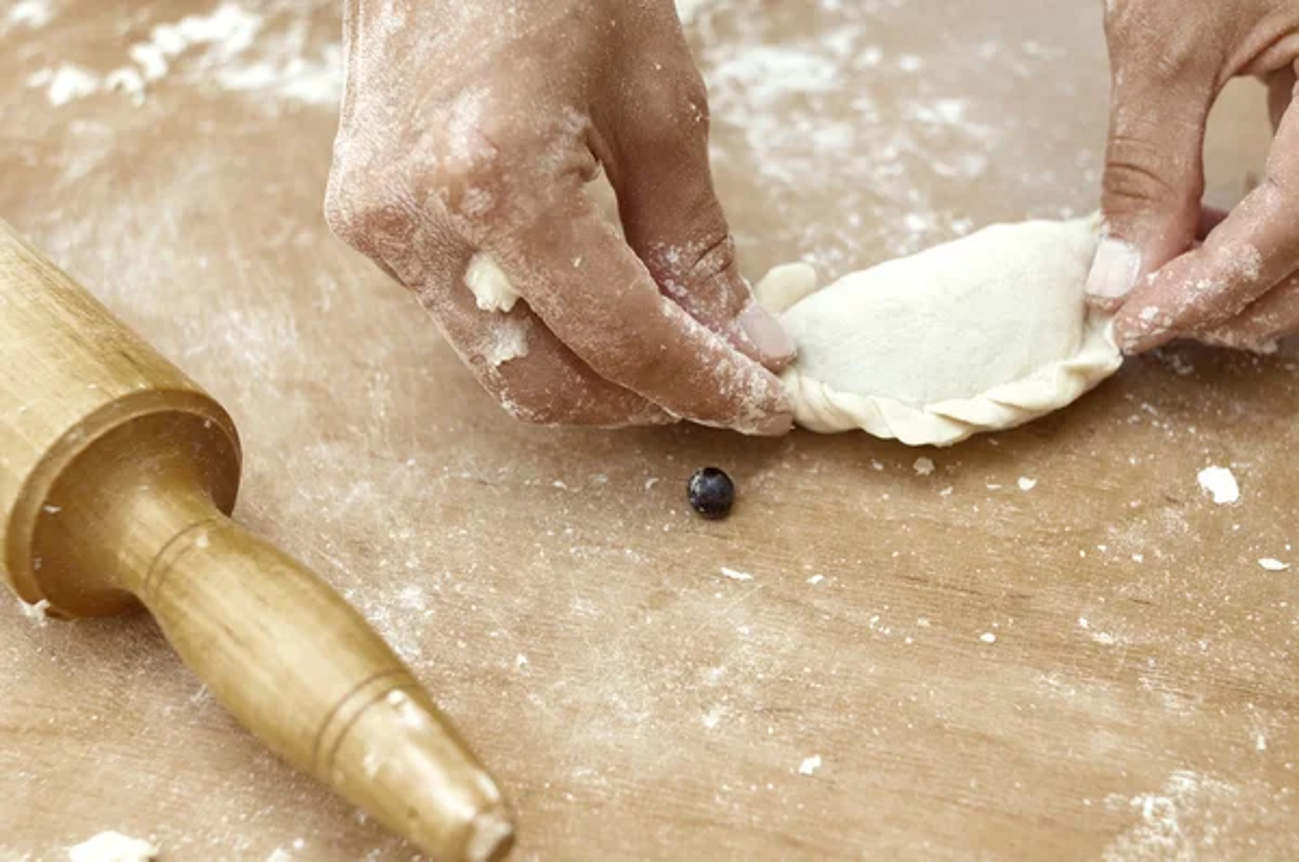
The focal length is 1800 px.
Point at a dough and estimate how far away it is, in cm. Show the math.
Position in the image: (949, 334)
Endpoints: (789, 369), (1109, 317)
Apparent span = √((1109 - 789)² + (369 - 317)²) = 324 px
Actual span ≈ 6.8 cm
Distance from the camera = focal length × actual span / apparent span = 1800 × 6.8 / 324 = 37.8 cm
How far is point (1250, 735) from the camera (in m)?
0.33
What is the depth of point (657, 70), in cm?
35.0
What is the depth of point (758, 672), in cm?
33.6
